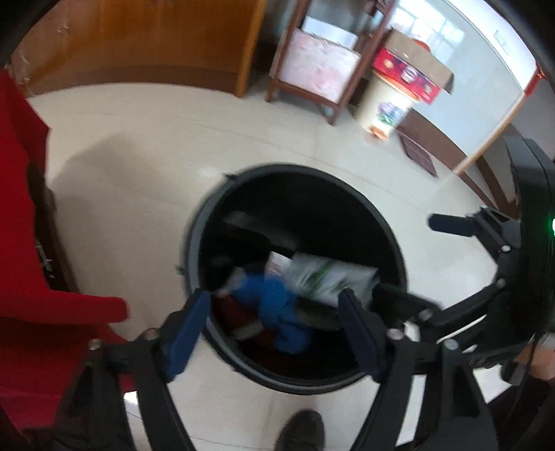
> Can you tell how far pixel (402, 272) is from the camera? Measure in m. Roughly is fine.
In camera coordinates, pixel (402, 272) has a depth of 0.22 m.
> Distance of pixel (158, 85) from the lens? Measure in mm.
The distance from the camera to pixel (158, 85) is 680 mm.
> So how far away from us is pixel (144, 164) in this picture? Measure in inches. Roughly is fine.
Seen from the camera, pixel (144, 164) lies at a depth of 19 in.
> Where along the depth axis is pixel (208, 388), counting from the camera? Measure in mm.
The camera sees pixel (208, 388) at a depth of 309 mm.
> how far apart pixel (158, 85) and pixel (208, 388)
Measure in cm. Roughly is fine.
From pixel (158, 85) to pixel (208, 388) it is 112 cm.
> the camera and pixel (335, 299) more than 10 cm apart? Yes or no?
Yes
